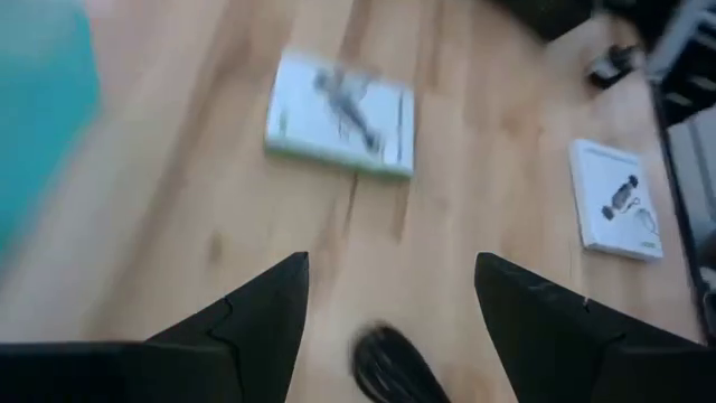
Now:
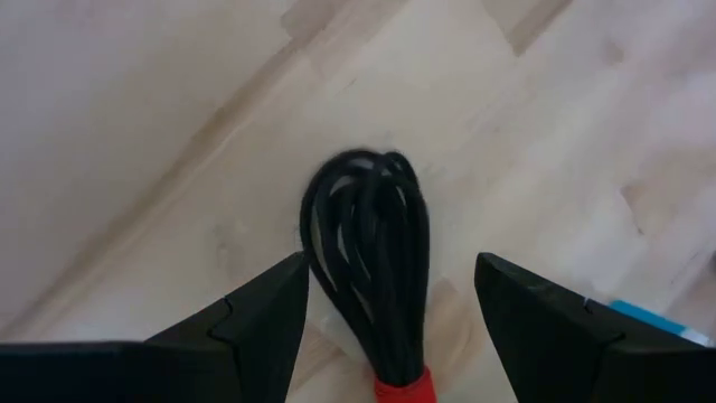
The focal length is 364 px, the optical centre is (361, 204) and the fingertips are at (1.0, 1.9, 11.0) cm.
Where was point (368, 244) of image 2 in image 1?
[393, 374]
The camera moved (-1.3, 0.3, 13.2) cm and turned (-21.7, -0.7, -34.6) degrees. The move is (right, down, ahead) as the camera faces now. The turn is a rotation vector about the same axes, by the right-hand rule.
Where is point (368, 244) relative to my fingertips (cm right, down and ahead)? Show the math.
In image 1: (393, 374)
Lens distortion: small, but the parallax is too slight for a reliable depth
Depth by eye ≈ 11.1 cm
Right of the camera = (x − centre x) × depth / focal length = (368 − 361) × 11.1 / 364 = 0.2 cm
Down from the camera = (y − centre y) × depth / focal length = (244 − 204) × 11.1 / 364 = 1.2 cm
From the fingertips = (right, down, depth) − fingertips = (0.2, 1.2, 11.1) − (1.0, 1.9, 11.0) = (-0.8, -0.7, 0.1) cm
Between the fingers? yes
